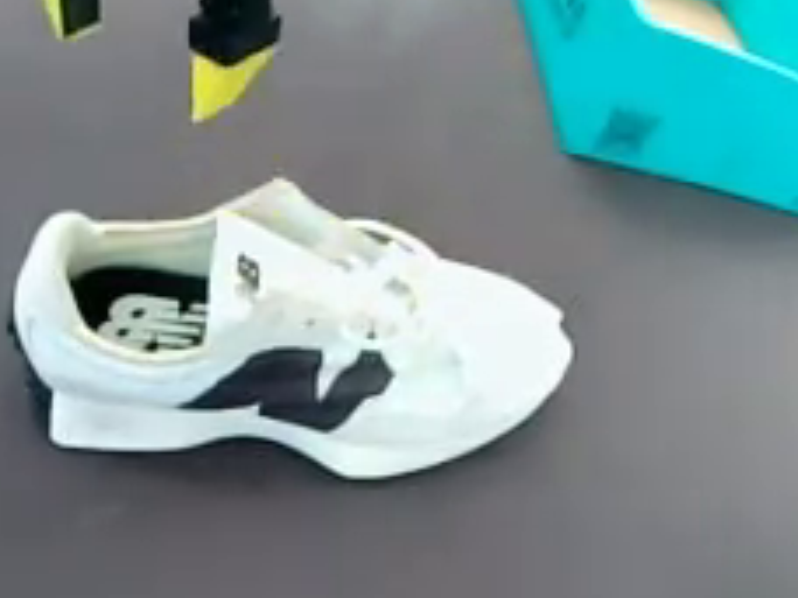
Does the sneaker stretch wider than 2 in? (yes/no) Yes
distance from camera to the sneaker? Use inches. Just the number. 12.6
